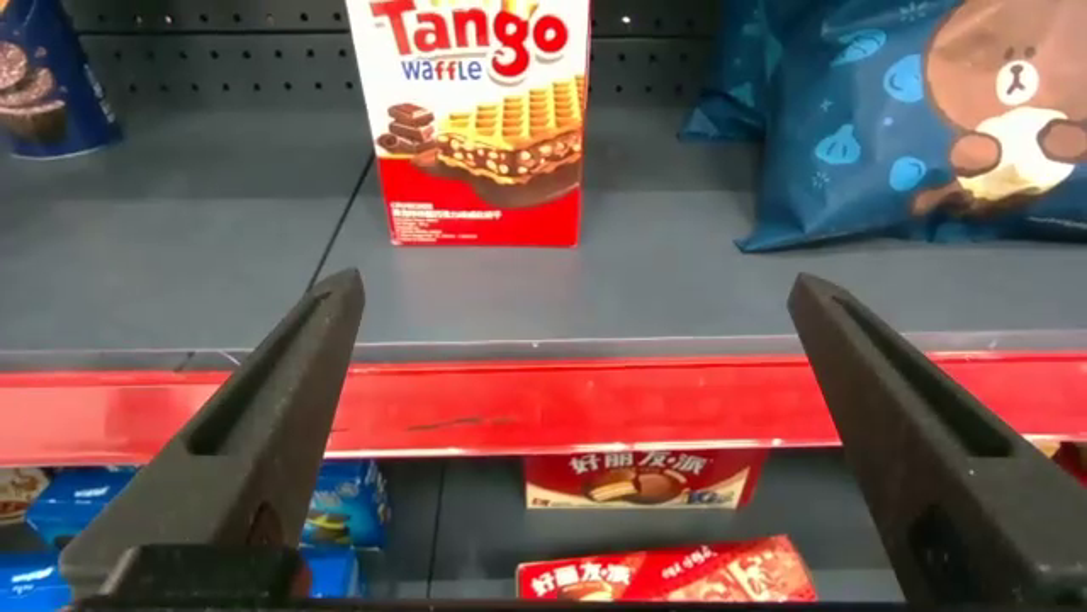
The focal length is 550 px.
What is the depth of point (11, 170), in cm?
36.8
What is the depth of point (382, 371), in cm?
22.0
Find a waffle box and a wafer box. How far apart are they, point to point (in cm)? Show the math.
Waffle box: pixel (473, 65), depth ≈ 22.9 cm
Wafer box: pixel (753, 570), depth ≈ 45.8 cm
Offset across the image ≈ 38.2 cm
Depth offset = 45.8 − 22.9 = 22.9 cm
Distance = √(offset across the image² + depth offset²) = √(38.2² + 22.9²) = 44.5 cm
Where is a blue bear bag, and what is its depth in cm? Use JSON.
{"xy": [926, 101], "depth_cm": 23.7}
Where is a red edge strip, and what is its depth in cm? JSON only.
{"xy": [707, 402], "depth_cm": 22.9}
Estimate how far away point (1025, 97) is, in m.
0.23
